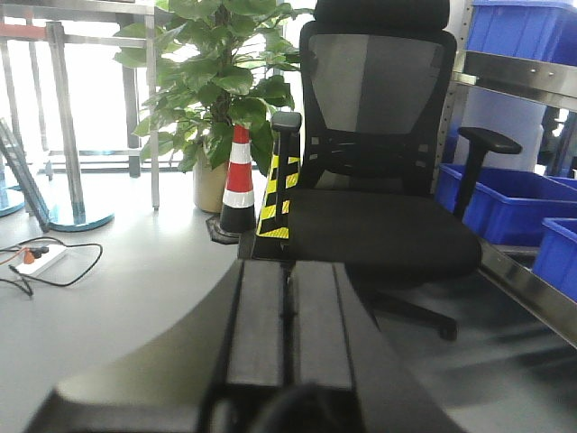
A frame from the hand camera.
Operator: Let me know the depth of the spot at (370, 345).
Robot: about 8.4 centimetres
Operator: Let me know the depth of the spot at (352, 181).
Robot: about 150.0 centimetres
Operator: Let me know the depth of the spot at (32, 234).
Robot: about 191.6 centimetres
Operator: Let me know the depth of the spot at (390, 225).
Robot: about 116.2 centimetres
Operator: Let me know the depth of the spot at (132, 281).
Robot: about 162.1 centimetres
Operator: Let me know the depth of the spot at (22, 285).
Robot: about 156.0 centimetres
